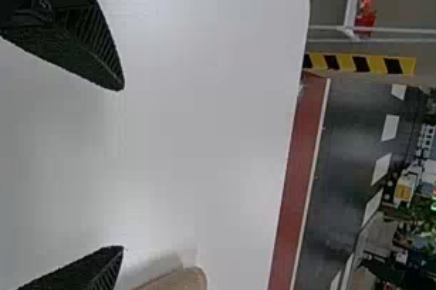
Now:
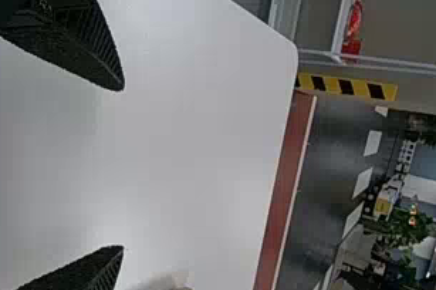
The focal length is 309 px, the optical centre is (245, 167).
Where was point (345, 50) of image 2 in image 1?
[359, 23]
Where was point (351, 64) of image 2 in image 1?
[365, 39]
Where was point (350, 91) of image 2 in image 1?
[365, 68]
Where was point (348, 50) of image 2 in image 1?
[362, 23]
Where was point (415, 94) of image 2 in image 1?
[435, 66]
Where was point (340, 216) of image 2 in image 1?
[358, 205]
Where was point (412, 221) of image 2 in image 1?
[434, 206]
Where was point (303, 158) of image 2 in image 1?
[318, 143]
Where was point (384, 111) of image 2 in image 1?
[401, 92]
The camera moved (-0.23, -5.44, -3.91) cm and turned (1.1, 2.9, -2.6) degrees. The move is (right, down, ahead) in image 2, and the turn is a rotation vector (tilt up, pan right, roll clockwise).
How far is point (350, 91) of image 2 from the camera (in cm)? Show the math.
Same point in image 1: (365, 68)
Lens distortion: small
Corrected for the turn = (365, 68) rotated by (-1.1, -2.9, 2.6) degrees = (351, 81)
Disparity in y = 81 - 91 = -10 px
Pixels from centre = 81 - 167 = -86 px
Depth = (focal length × move down - pixels from centre × move ahead) / disparity = (309 × (-5.44) - (-86) × (-3.91)) / (-10) = (-1680.96 - 336.26) / (-10) = -2017.22 / (-10) = 201.7 cm
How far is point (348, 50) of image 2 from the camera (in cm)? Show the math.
Same point in image 1: (362, 23)
Lens distortion: small
Corrected for the turn = (362, 23) rotated by (-1.1, -2.9, 2.6) degrees = (350, 38)
Disparity in y = 38 - 50 = -12 px
Pixels from centre = 38 - 167 = -129 px
Depth = (focal length × move down - pixels from centre × move ahead) / disparity = (309 × (-5.44) - (-129) × (-3.91)) / (-12) = (-1680.96 - 504.39) / (-12) = -2185.35 / (-12) = 182.1 cm
